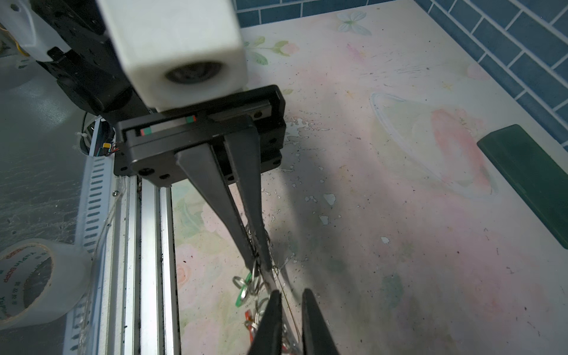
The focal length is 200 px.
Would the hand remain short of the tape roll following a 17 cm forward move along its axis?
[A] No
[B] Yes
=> A
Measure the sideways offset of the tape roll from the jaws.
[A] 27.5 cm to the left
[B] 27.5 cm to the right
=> A
